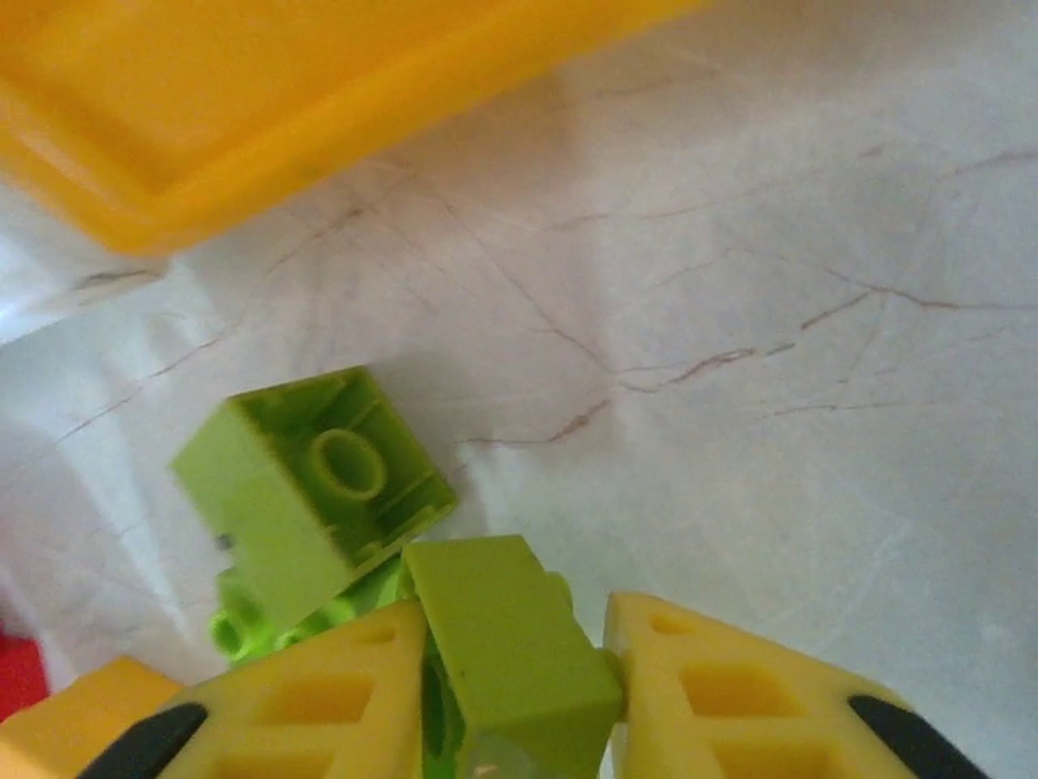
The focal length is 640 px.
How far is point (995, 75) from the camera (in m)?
0.074
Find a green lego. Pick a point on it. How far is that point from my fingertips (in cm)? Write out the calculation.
Where the fingertips would meet: pixel (521, 632), depth ≈ 9.3 cm
Green lego: pixel (308, 477), depth ≈ 9.5 cm
Ahead = object depth − fingertip depth = 9.5 − 9.3 = 0.2 cm
Right of the fingertips ≈ -3.2 cm
Down from the fingertips ≈ -2.2 cm
Total distance = √(ahead² + right² + down²) = √(0.2² + (-3.2)² + (-2.2)²) = 3.9 cm
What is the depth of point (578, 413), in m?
0.103
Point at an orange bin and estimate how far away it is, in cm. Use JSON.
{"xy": [164, 120], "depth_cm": 7.2}
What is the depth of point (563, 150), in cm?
9.6
